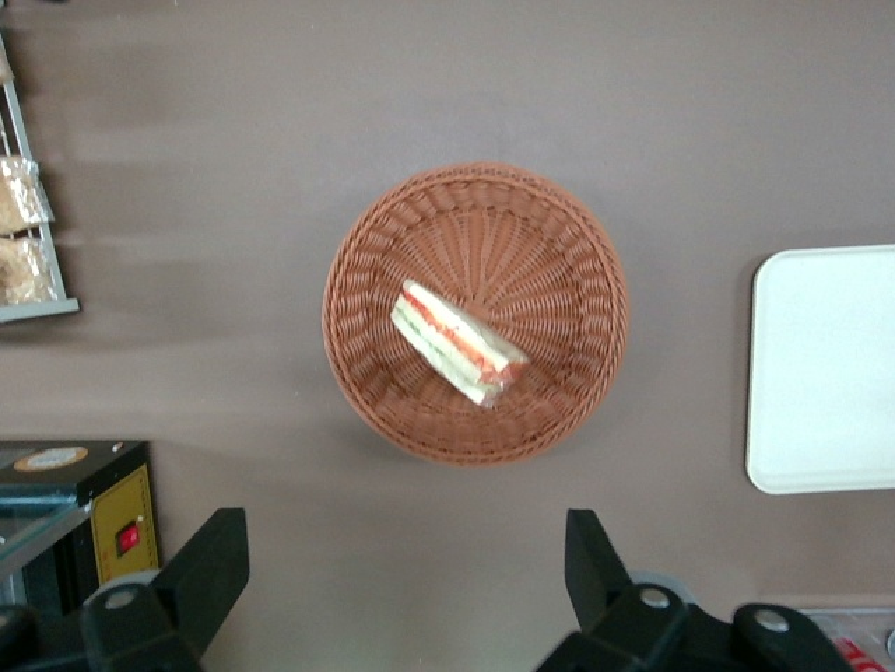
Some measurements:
The round reddish-brown wicker basket near <561, 237> width in mm? No need to be exact.
Around 291 millimetres across.
Jaw opening for the sandwich near <457, 343> in mm? No need to be exact.
About 56 millimetres, judging by the image.
Which has the larger distance to the camera, the cream tray near <825, 373> or the sandwich near <457, 343>?
The cream tray is further away.
Compute the depth of the round reddish-brown wicker basket near <561, 237> in camera coordinates. (Unit: mm) No need to be exact.
532 millimetres, roughly.
Kindly provide the distance between the sandwich near <457, 343> and the cream tray near <825, 373>. (Unit: mm) No need to be exact.
About 412 millimetres.
